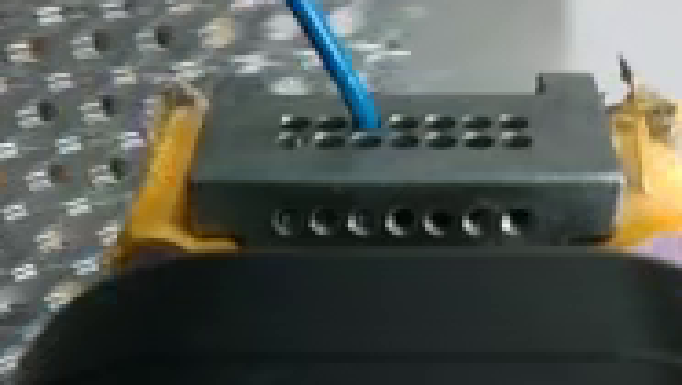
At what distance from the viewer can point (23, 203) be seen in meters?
0.363

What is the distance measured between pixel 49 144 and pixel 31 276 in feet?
0.146

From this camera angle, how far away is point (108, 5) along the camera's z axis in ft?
1.163

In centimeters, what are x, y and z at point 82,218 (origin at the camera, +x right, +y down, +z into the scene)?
(-8.5, 0.9, 36.4)

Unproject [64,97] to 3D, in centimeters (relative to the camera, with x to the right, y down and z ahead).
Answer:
(-8.9, -3.0, 35.8)

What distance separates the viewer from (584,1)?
14.34 inches

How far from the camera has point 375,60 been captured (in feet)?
1.184

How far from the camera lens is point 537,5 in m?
0.360

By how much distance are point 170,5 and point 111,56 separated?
2.5 cm

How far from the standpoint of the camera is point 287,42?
0.358m

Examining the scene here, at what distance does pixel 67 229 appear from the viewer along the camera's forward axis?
36.5cm

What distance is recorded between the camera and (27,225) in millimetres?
364

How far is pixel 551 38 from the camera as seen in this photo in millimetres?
361

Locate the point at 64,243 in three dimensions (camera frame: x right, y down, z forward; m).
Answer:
(-0.092, 0.017, 0.366)
